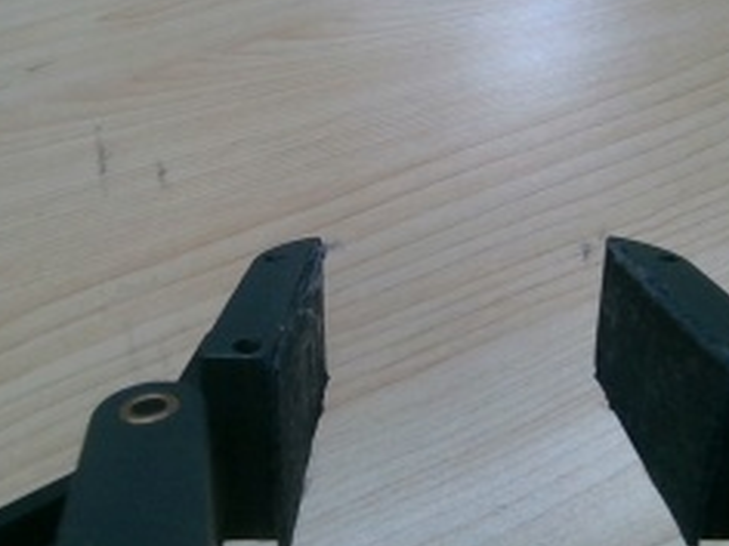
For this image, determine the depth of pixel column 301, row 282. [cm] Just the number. 9.3
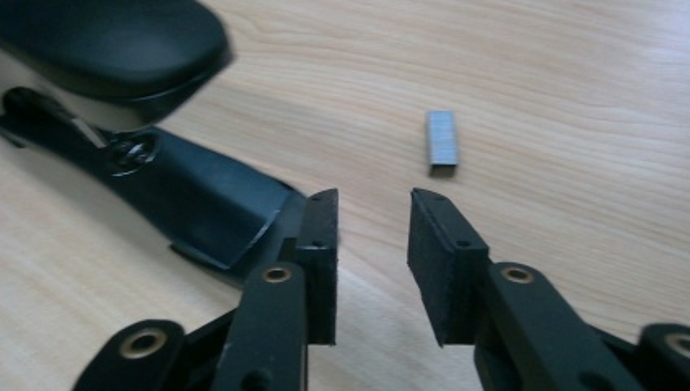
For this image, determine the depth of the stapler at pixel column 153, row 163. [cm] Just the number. 16.8
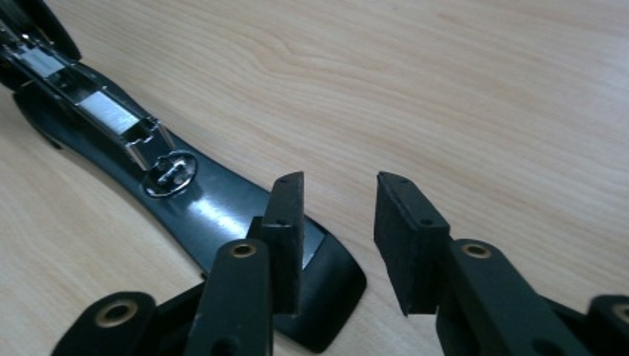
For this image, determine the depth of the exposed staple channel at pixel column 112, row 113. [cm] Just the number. 14.8
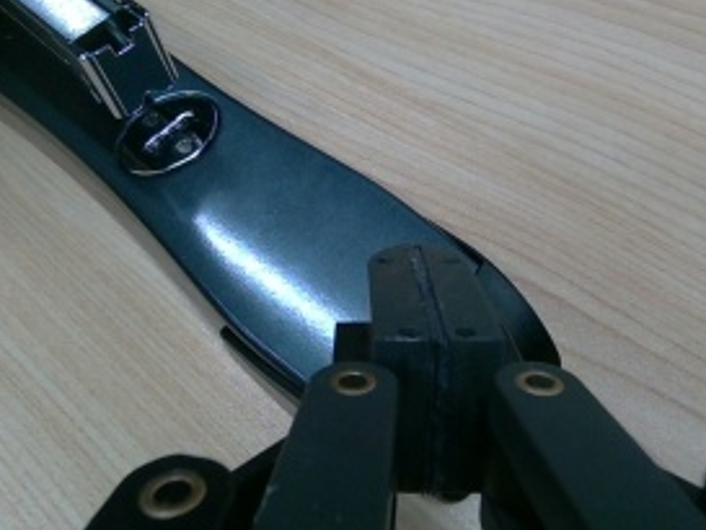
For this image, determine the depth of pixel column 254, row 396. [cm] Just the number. 12.5
